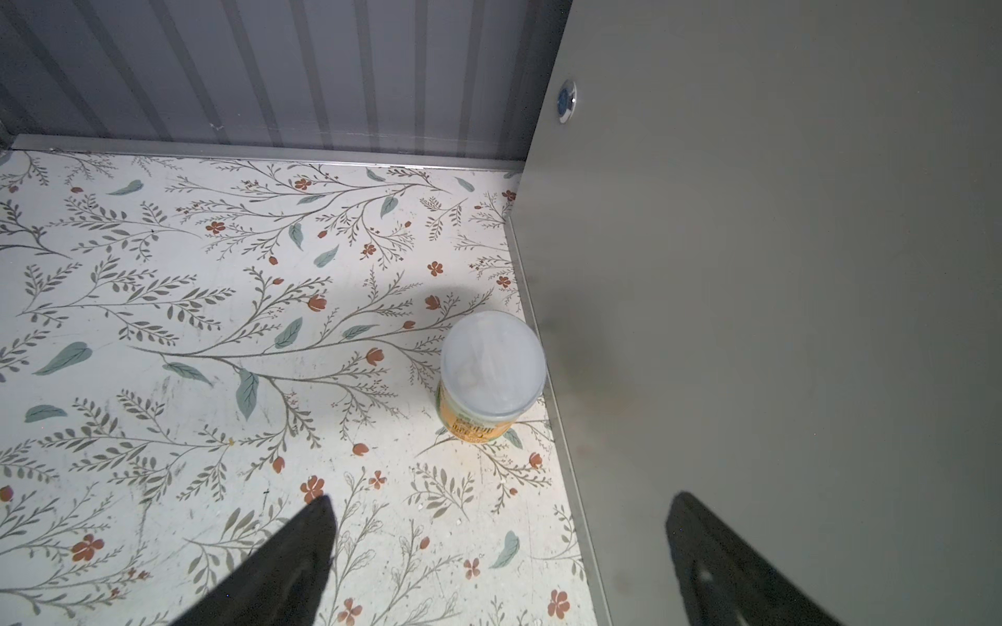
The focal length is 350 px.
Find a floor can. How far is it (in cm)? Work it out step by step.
Position in the image: (491, 368)
Edge pixels: (440, 373), (545, 382)
Size in the image = sqrt((545 - 440)**2 + (382 - 373)**2) = 105 px
Real size ~ 7.3 cm
Depth = focal length * real size / size in the image = 350 * 7.3 / 105 = 24.3 cm
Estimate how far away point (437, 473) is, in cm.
28.3
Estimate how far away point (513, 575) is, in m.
0.262
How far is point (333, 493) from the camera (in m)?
0.262
